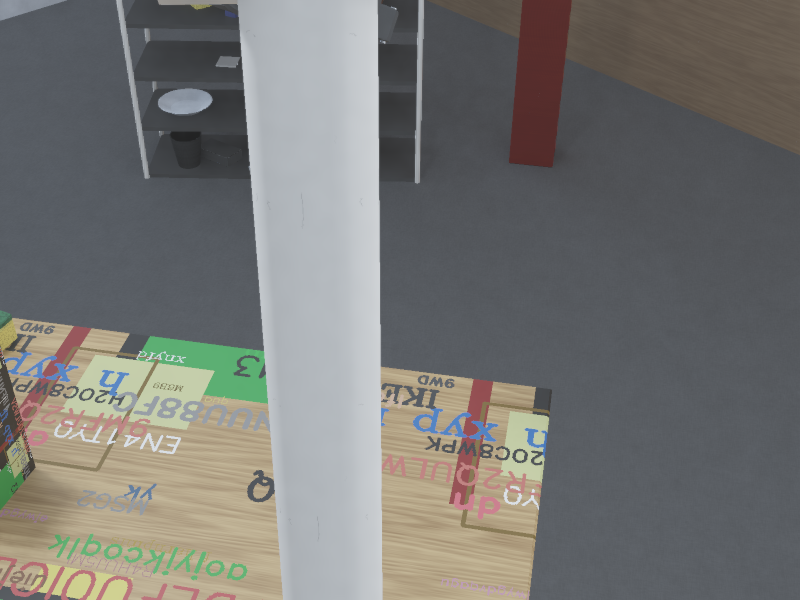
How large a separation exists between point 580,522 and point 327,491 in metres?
1.647

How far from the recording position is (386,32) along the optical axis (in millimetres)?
757

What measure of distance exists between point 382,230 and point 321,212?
2361 mm

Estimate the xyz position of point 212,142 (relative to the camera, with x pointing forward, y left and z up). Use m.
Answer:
(2.937, 0.511, 0.429)

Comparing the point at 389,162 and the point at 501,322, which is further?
the point at 389,162

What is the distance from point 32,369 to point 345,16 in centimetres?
77.8

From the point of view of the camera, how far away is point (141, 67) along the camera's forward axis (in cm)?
272.7

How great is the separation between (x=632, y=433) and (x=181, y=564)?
145.8 cm

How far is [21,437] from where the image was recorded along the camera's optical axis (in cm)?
86.5

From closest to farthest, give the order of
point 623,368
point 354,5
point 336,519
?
point 354,5, point 336,519, point 623,368

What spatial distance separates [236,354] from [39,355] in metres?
0.183

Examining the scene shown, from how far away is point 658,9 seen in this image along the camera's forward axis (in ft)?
10.240

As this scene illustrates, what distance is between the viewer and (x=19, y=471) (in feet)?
2.861

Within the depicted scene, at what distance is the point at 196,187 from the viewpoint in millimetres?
2829

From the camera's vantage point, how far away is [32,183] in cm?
283.7

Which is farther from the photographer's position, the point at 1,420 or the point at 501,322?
the point at 501,322

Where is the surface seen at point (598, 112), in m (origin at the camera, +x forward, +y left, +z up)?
(3.172, -0.585, 0.552)

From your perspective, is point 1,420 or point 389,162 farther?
point 389,162

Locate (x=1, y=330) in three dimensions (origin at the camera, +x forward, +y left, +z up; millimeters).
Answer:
(998, 369, -28)

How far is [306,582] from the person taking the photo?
408 millimetres

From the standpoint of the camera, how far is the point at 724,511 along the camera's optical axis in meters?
1.978

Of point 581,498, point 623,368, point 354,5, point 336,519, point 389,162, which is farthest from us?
point 389,162

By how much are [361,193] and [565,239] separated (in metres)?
2.370
